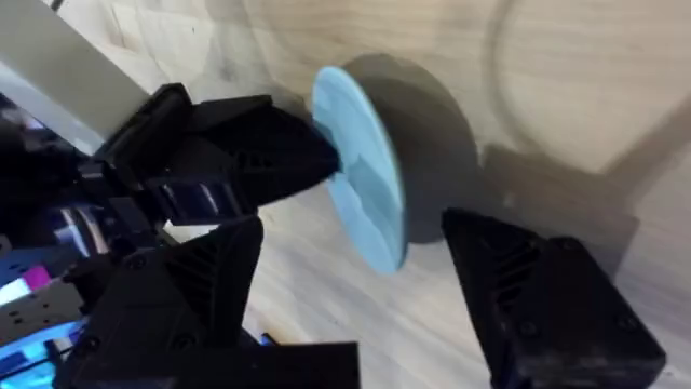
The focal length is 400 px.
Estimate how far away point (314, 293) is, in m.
0.36
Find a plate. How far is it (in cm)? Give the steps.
Location: (365, 178)
Edges: (336, 67), (387, 273)
Apparent span = √((387 − 336)² + (273 − 67)²) = 212 px
Actual span ≈ 10.7 cm
Distance from the camera = focal length × actual span ÷ apparent span = 400 × 10.7 ÷ 212 = 20.2 cm
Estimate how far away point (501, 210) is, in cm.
19.2
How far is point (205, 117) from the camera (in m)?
0.25
